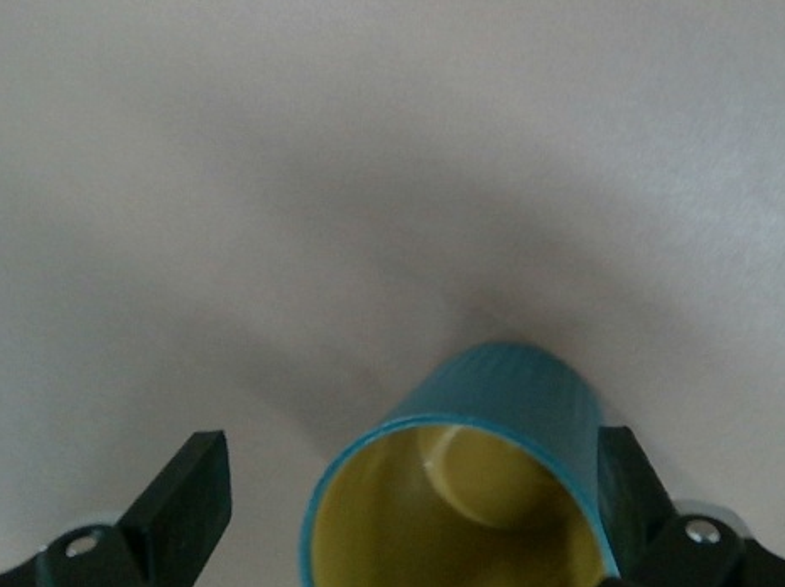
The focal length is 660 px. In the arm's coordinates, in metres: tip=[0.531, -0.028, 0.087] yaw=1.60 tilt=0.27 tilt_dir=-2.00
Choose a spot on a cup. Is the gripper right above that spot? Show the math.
Cup: pixel (495, 412)
Spot straight below the gripper: (483, 359)
Gap right in the picture ≈ 0.019 m
Gap up in the picture ≈ 0.007 m, after correcting for the viewing angle (in raw pixels, the point is below the landing spot)
Picture right, in the arm's axes = (cos(yaw), sin(yaw)) = (cos(1.60), sin(1.60)) = (-0.029, 1.000)
Picture up, in the arm's axes = (-sin(yaw), cos(yaw)) = (-1.000, -0.029)
Move = gap right · picture right + gap up · picture up = 0.019 · (-0.029, 1.000) + 0.007 · (-1.000, -0.029) = (-0.008, 0.019) m
Goal = tip + move = (0.531, -0.028) + (-0.008, 0.019) = (0.523, -0.009) m
Distance to move = √((-0.008)² + 0.019²) = 0.021 m
Lined up (within 0.02 m)? 0.021 ≥ 0.02, so no
